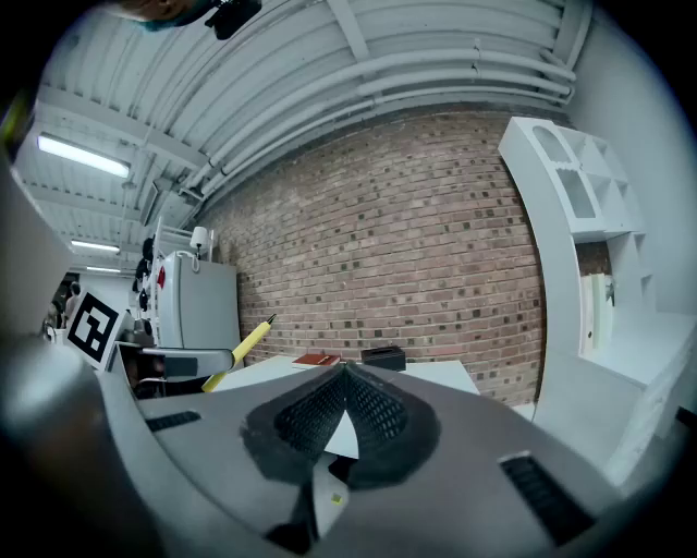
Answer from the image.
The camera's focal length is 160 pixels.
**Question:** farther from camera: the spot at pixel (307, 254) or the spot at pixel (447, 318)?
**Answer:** The spot at pixel (307, 254).

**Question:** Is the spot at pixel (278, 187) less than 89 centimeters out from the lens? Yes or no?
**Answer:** No.

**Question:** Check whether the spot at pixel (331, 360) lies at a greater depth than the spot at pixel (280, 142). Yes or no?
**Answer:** No.

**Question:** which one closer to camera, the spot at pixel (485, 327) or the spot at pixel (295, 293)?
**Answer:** The spot at pixel (485, 327).

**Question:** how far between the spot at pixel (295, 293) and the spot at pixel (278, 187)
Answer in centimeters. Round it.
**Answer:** 94 centimeters.

